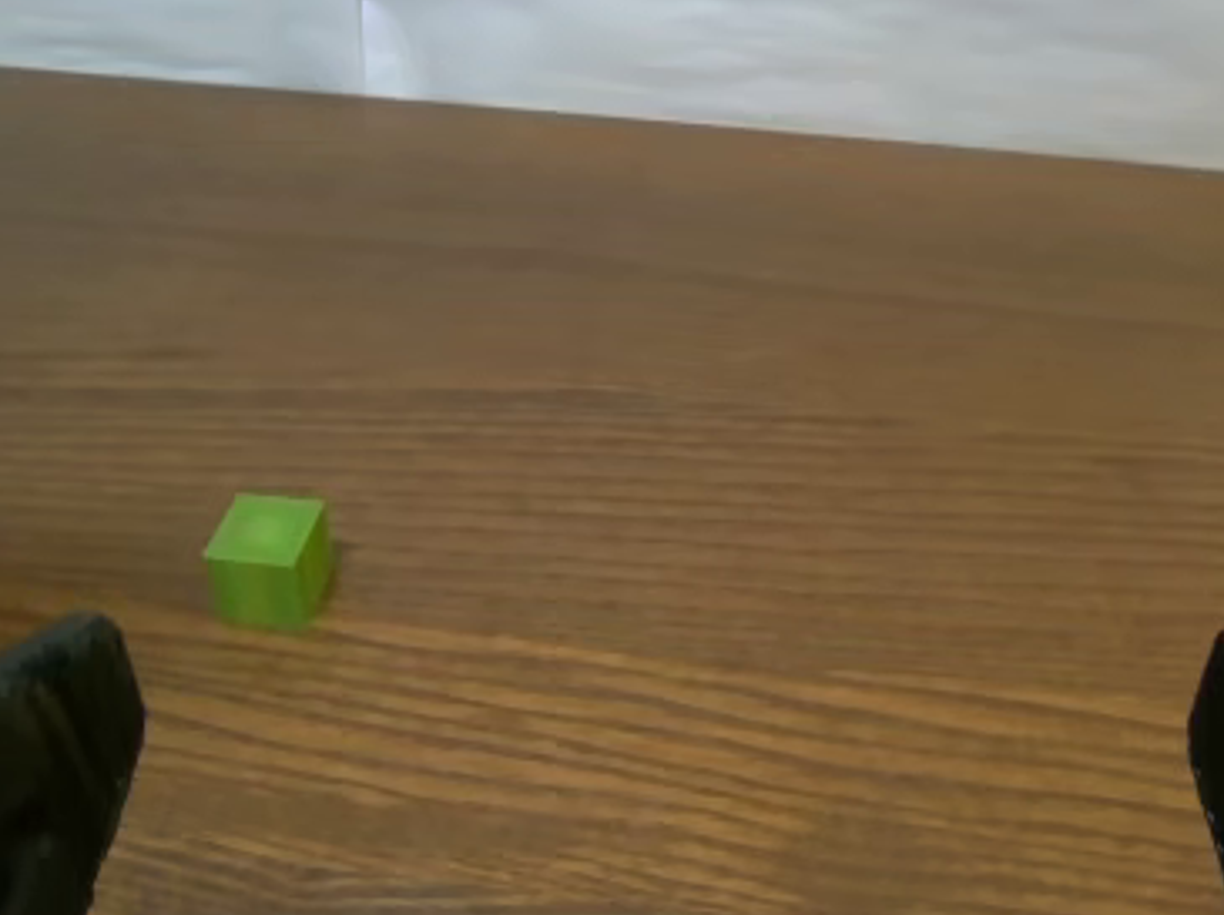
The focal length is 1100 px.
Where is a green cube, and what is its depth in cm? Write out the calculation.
Position in the image: (266, 558)
Edge pixels: (269, 494), (269, 628)
Size in the image = 628 - 494 = 134 px
Physical size ≈ 3.9 cm
Distance from the camera = focal length · physical size / size in the image = 1100 · 3.9 / 134 = 32.0 cm
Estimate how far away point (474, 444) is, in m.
0.388
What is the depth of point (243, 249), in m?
0.492
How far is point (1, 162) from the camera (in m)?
0.547
